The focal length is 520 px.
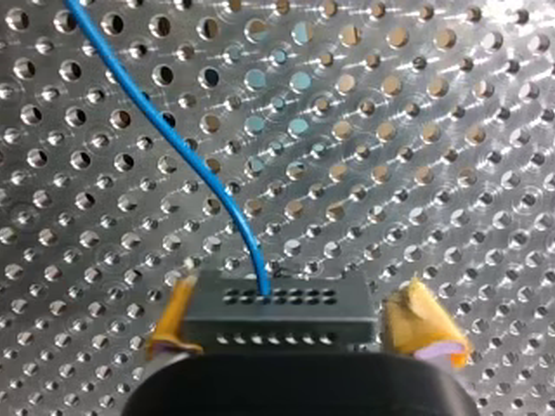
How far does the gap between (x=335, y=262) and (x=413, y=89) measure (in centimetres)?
9.1

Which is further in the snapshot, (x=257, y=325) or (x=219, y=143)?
(x=219, y=143)

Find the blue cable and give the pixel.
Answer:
(184,156)

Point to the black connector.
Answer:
(280, 311)

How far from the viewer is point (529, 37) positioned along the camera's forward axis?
0.725 ft

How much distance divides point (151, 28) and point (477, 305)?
0.206 m

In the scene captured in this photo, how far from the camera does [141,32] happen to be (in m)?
0.228

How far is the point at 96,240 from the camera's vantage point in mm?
264

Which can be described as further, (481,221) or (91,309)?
(91,309)

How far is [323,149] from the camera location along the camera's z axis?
243 mm

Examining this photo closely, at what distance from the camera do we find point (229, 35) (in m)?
0.227

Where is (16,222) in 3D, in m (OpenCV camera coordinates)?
(-0.128, 0.007, 0.261)

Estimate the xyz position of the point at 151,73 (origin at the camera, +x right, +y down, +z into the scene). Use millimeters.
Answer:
(-55, -59, 233)

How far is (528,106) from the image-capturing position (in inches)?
9.10

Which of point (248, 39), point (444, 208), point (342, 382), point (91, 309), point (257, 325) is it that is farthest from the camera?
point (91, 309)

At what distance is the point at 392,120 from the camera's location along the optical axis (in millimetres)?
236

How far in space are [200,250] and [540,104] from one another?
0.172 metres

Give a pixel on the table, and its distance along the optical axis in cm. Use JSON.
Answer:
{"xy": [488, 174], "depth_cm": 24.3}

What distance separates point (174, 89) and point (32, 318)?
146 millimetres

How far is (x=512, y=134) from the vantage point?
238 mm
